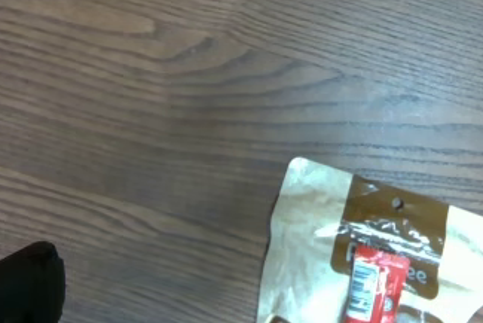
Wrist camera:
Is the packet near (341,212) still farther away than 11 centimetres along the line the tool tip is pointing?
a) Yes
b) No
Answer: a
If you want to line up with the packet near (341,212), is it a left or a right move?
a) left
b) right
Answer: b
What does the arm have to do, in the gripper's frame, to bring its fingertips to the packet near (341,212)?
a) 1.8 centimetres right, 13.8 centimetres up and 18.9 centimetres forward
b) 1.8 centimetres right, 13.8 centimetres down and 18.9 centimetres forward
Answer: b
